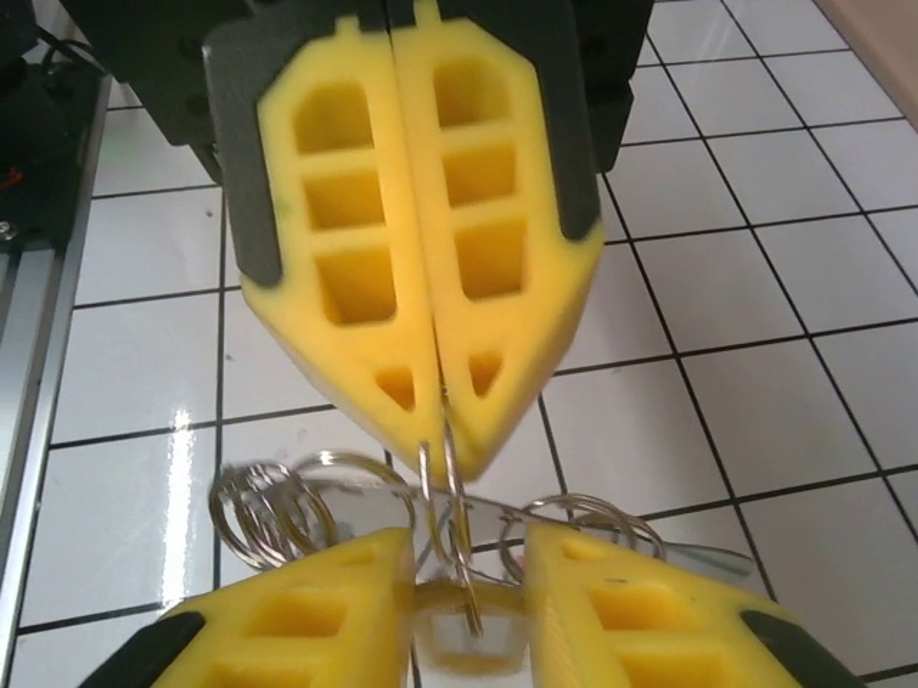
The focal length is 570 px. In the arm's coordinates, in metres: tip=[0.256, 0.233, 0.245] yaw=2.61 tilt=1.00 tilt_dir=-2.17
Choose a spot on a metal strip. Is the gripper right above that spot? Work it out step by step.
Metal strip: at (26, 469)
Going straight down, the gripper lands at: (431, 641)
Offset right in the image ≈ -0.238 m
Offset up in the image ≈ 0.092 m
Image right, in the arm's axes = (cos(yaw), sin(yaw)) = (cos(2.61), sin(2.61)) = (-0.862, 0.507)
Image up, in the arm's axes = (-sin(yaw), cos(yaw)) = (-0.507, -0.862)
Move = offset right · image right + offset up · image up = -0.238 · (-0.862, 0.507) + 0.092 · (-0.507, -0.862) = (0.159, -0.200) m
New position = tip + move = (0.256, 0.233) + (0.159, -0.200) = (0.415, 0.033) m
Length of the move = √(0.159² + (-0.200)²) = 0.256 m
Lined up (within 0.02 m)? 0.256 ≥ 0.02, so no
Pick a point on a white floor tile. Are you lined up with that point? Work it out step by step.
White floor tile: at (712, 280)
Going straight down, the gripper lands at: (431, 641)
Offset right in the image ≈ 0.203 m
Offset up in the image ≈ 0.234 m
Image right, in the arm's axes = (cos(yaw), sin(yaw)) = (cos(2.61), sin(2.61)) = (-0.862, 0.507)
Image up, in the arm's axes = (-sin(yaw), cos(yaw)) = (-0.507, -0.862)
Move = offset right · image right + offset up · image up = 0.203 · (-0.862, 0.507) + 0.234 · (-0.507, -0.862) = (-0.294, -0.099) m
New position = tip + move = (0.256, 0.233) + (-0.294, -0.099) = (-0.038, 0.134) m
Length of the move = √((-0.294)² + (-0.099)²) = 0.310 m
Lined up (within 0.02 m)? 0.310 ≥ 0.02, so no
